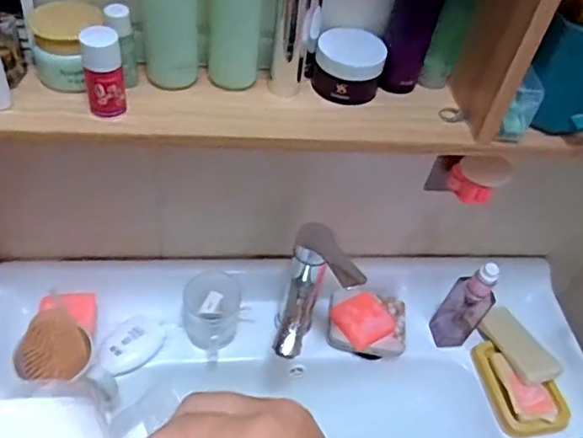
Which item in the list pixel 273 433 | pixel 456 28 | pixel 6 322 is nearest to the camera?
pixel 273 433

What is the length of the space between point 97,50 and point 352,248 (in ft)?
1.63

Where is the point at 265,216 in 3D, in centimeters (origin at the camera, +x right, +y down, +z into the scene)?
(-3.7, -0.3, 80.6)

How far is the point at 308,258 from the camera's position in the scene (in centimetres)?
65.9

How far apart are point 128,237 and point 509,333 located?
55.0 centimetres

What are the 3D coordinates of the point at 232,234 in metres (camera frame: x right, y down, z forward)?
(-0.085, 0.022, 0.810)

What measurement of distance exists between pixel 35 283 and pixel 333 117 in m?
0.48

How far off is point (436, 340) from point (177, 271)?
38.5 cm

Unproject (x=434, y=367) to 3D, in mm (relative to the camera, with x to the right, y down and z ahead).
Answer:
(209, 218, 830)

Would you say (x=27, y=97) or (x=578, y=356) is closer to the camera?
(x=27, y=97)

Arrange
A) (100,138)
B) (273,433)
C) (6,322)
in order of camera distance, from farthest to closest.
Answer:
(6,322) → (100,138) → (273,433)

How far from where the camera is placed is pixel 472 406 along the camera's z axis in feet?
2.58

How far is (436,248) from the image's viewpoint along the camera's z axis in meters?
0.83

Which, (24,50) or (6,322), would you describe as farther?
(6,322)

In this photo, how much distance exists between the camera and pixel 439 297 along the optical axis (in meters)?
0.82

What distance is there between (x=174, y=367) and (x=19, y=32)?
0.44 metres

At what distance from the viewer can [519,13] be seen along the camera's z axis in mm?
448

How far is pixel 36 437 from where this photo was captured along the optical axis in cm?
24.3

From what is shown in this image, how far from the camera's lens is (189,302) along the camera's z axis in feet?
2.37

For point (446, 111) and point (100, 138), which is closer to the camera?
point (100, 138)

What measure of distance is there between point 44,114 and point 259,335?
43.2cm

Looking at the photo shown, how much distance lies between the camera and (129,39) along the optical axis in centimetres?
48.7

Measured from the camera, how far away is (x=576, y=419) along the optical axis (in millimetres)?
730
